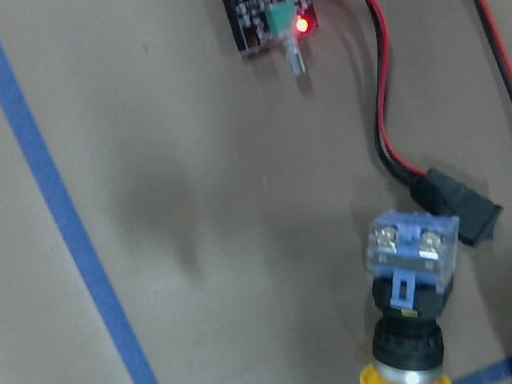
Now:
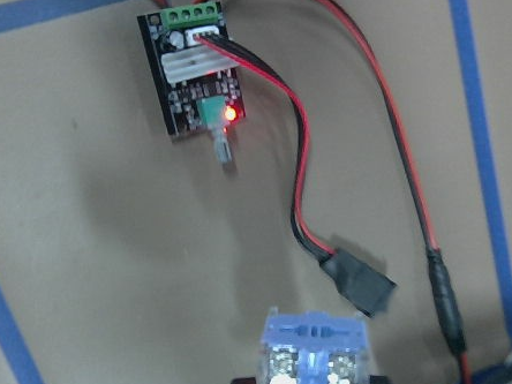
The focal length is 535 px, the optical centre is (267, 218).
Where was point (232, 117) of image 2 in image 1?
[304, 28]
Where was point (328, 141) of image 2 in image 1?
[411, 50]
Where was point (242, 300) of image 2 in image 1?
[327, 230]
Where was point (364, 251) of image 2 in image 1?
[462, 174]
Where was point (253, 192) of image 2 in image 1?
[331, 110]
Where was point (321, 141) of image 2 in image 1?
[404, 50]
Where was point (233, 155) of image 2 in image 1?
[307, 69]
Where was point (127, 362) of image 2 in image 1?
[209, 298]
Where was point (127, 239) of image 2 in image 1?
[203, 166]
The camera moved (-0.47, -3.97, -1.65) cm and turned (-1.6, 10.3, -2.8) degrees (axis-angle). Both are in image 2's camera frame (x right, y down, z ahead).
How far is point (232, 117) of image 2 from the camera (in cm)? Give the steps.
In image 1: (304, 28)
Lens distortion: small
Corrected for the turn = (304, 28) rotated by (1.6, -10.3, 2.8) degrees = (217, 10)
Parallax in y = 10 - 117 = -107 px
Pixels from centre = 10 - 218 = -208 px
Depth = (focal length * move down - pixels from centre * move ahead) / parallax = (535 * (-3.97) - (-208) * (-1.65)) / (-107) = (-2123.95 - 343.2) / (-107) = -2467.15 / (-107) = 23.1 cm
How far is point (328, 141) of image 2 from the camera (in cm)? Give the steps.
In image 1: (411, 50)
Lens distortion: small
Corrected for the turn = (411, 50) rotated by (1.6, -10.3, 2.8) degrees = (321, 44)
Parallax in y = 44 - 141 = -97 px
Pixels from centre = 44 - 218 = -174 px
Depth = (focal length * move down - pixels from centre * move ahead) / parallax = (535 * (-3.97) - (-174) * (-1.65)) / (-97) = (-2123.95 - 287.1) / (-97) = -2411.05 / (-97) = 24.9 cm
